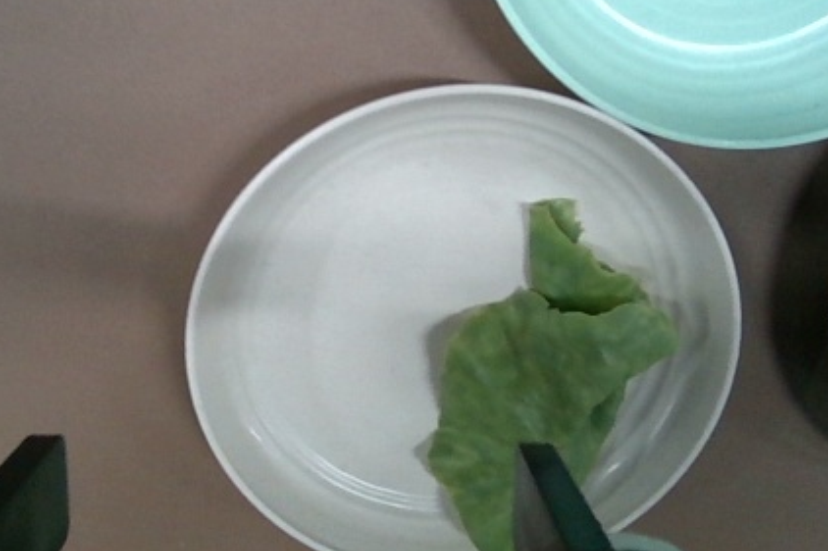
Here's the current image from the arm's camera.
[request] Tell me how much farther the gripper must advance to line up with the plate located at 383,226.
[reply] 12.1 cm.
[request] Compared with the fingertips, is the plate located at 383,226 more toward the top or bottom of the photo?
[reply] Top.
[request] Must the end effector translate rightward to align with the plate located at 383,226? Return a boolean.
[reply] True
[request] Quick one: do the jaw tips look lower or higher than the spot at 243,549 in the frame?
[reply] Higher.
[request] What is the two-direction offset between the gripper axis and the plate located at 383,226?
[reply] 2.6 cm to the right, then 3.9 cm up.
